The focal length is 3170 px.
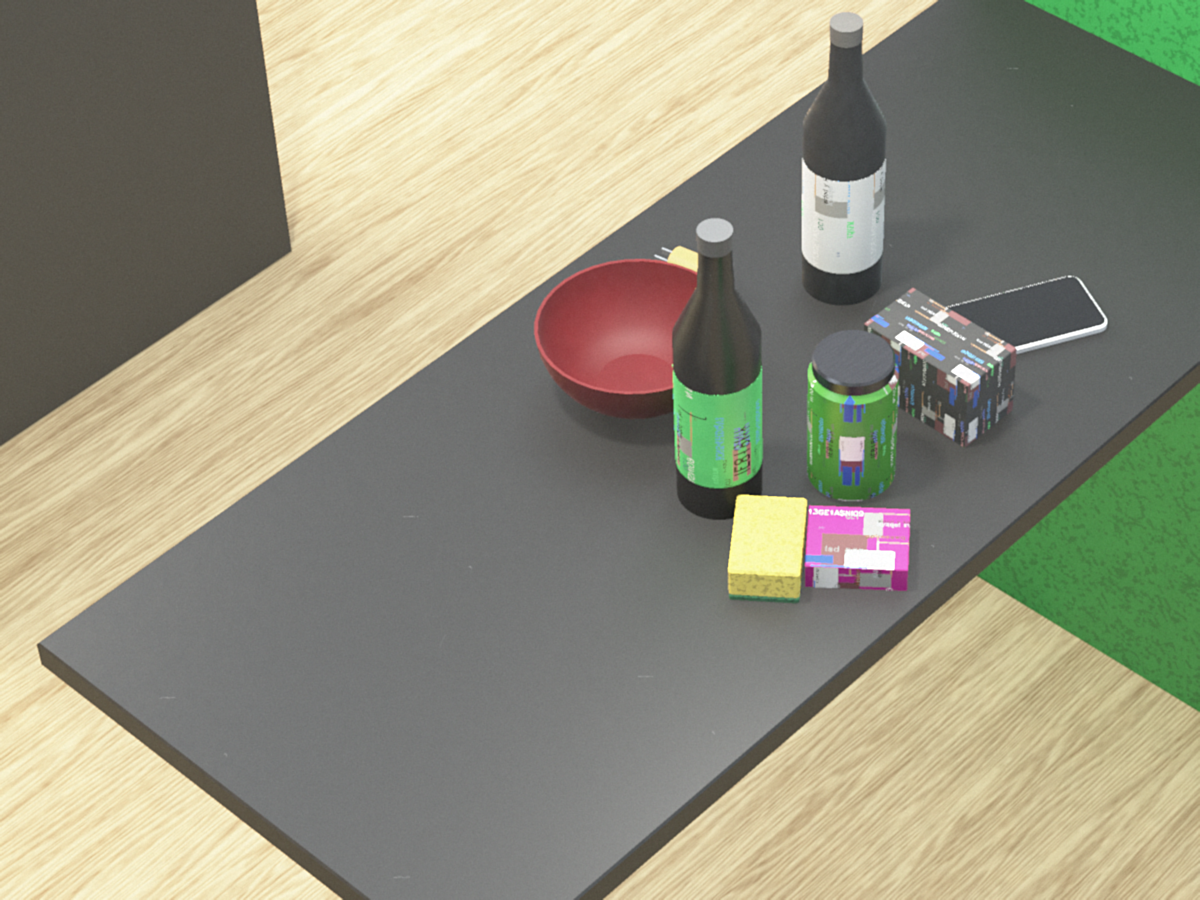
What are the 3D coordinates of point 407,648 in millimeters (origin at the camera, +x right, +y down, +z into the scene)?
(-163, 168, 2686)

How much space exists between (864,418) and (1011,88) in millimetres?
625

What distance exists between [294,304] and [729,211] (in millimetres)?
1380

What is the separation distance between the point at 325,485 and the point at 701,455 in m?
0.349

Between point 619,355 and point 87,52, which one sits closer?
point 619,355

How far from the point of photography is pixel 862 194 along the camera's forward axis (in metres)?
2.887

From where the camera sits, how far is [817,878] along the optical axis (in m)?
3.603

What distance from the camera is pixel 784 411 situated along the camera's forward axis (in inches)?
113.25

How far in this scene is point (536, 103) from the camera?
15.251ft

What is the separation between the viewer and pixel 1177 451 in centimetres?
352.8

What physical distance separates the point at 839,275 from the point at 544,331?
28.7 centimetres

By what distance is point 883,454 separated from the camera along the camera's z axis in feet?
9.042

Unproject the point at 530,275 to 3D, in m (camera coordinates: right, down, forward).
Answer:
(-0.096, -0.241, 4.373)

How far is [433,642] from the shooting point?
2.690 m

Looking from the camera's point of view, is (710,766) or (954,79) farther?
(954,79)

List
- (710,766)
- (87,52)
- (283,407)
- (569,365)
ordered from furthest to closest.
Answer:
(283,407) → (87,52) → (569,365) → (710,766)

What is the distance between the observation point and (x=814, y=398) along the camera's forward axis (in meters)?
2.724
